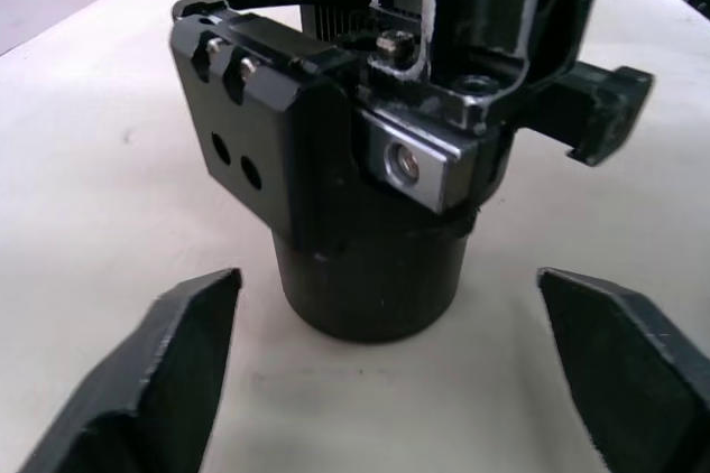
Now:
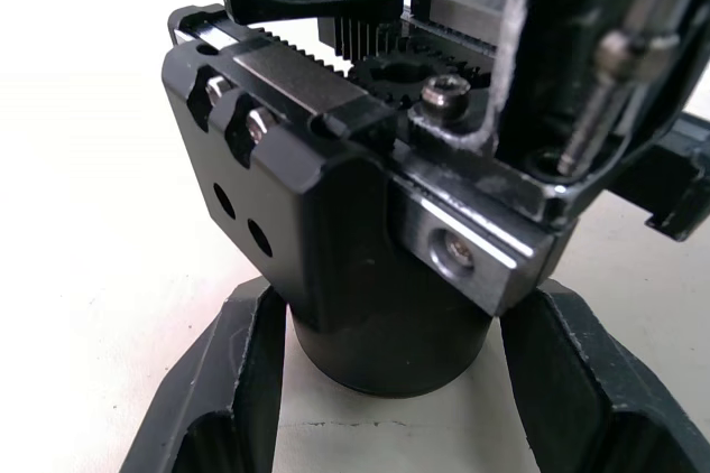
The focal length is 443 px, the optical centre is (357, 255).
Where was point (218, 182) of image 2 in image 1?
[215, 130]
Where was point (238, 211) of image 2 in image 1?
[232, 154]
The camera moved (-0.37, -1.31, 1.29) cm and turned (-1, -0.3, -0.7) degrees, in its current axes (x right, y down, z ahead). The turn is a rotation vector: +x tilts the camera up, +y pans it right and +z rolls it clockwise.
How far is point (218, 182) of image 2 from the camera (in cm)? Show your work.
In image 1: (215, 130)
Lens distortion: small
Corrected for the turn = (215, 130) rotated by (1, 0.3, 0.7) degrees = (218, 120)
Parallax in y = 120 - 182 = -62 px
Pixels from centre = 120 - 255 = -135 px
Depth = (focal length * move down - pixels from centre * move ahead) / parallax = (443 * (-1.31) - (-135) * 1.29) / (-62) = (-580.33 - (-174.15)) / (-62) = -406.18 / (-62) = 6.6 cm
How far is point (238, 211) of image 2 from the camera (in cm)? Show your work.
In image 1: (232, 154)
Lens distortion: small
Corrected for the turn = (232, 154) rotated by (1, 0.3, 0.7) degrees = (235, 144)
Parallax in y = 144 - 211 = -67 px
Pixels from centre = 144 - 255 = -111 px
Depth = (focal length * move down - pixels from centre * move ahead) / parallax = (443 * (-1.31) - (-111) * 1.29) / (-67) = (-580.33 - (-143.19)) / (-67) = -437.14 / (-67) = 6.5 cm
